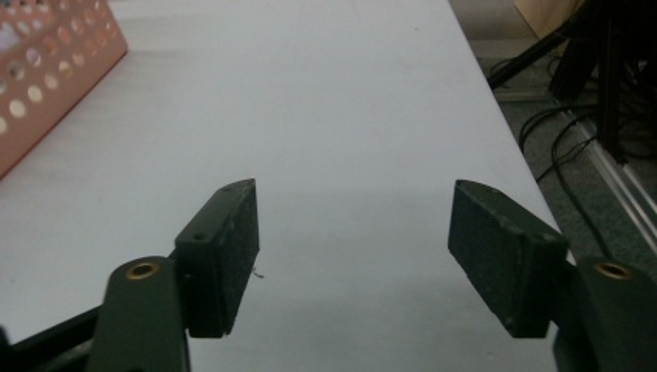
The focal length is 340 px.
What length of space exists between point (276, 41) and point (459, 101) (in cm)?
15.2

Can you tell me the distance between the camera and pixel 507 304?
0.240 ft

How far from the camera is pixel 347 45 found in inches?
9.94

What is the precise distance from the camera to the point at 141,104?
22.6 centimetres

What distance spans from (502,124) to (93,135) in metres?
0.243

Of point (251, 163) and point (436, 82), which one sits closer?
point (251, 163)

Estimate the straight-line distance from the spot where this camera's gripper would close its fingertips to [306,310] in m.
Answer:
0.046

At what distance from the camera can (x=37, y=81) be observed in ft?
0.673

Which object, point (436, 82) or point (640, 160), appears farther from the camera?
point (640, 160)

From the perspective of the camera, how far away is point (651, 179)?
910 mm

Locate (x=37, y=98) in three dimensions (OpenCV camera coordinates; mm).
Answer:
(-178, -54, 205)

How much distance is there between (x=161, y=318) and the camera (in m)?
0.054

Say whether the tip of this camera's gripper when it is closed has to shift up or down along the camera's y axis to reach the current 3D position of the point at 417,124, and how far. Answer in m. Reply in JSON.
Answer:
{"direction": "up", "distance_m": 0.041}

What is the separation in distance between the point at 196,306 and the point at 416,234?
0.097 metres

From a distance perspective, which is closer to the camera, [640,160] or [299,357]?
[299,357]

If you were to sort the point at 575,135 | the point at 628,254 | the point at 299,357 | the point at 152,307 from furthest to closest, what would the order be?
the point at 575,135
the point at 628,254
the point at 299,357
the point at 152,307

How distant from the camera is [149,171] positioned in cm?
18.2

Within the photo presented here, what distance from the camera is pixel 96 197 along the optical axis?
0.569ft

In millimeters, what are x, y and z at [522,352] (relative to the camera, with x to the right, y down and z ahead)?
(64, 55, 110)

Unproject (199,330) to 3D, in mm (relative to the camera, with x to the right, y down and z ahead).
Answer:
(-28, 31, 72)

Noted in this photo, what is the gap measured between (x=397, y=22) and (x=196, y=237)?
10.27 inches

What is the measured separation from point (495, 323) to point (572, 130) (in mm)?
1232

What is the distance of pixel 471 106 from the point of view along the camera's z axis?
0.642 feet

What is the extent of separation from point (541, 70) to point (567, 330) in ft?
5.078

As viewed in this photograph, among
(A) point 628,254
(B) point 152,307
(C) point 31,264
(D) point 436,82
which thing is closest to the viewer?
(B) point 152,307

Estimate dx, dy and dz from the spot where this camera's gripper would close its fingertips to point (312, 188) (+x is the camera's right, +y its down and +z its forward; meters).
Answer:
(-0.016, -0.005, 0.053)

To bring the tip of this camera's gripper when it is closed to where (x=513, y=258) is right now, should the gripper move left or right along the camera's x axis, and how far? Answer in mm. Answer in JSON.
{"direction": "right", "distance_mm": 30}
